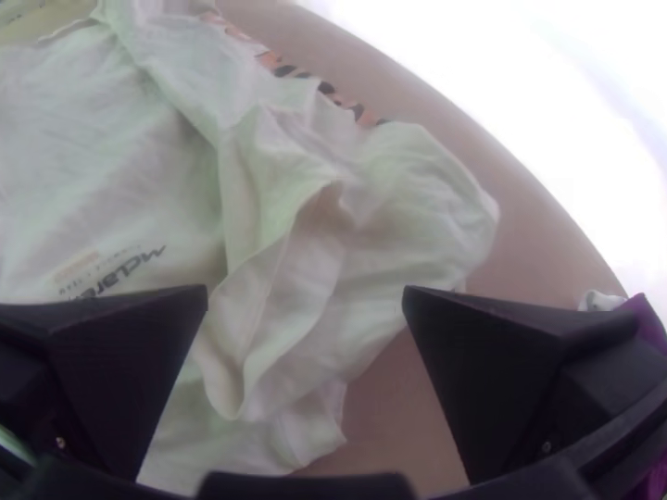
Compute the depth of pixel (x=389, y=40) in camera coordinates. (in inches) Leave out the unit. 19.7
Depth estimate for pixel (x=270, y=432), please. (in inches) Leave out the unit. 6.5
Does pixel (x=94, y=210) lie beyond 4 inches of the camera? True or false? True
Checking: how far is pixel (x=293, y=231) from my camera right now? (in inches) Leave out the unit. 6.7
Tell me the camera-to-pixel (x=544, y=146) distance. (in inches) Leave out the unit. 19.5
